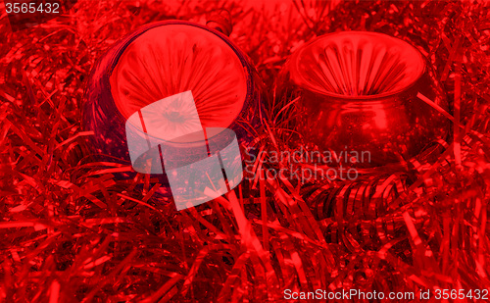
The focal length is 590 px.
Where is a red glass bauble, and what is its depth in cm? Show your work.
Position in the image: (170, 75)
Endpoints: (85, 97), (256, 72)
Apparent size = √((256 − 85)² + (97 − 72)²) = 173 px
Real size ≈ 6.8 cm
Depth = focal length × real size ÷ apparent size = 590 × 6.8 ÷ 173 = 23.2 cm
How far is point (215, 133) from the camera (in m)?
0.221
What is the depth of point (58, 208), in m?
0.213
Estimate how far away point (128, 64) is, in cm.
22.8
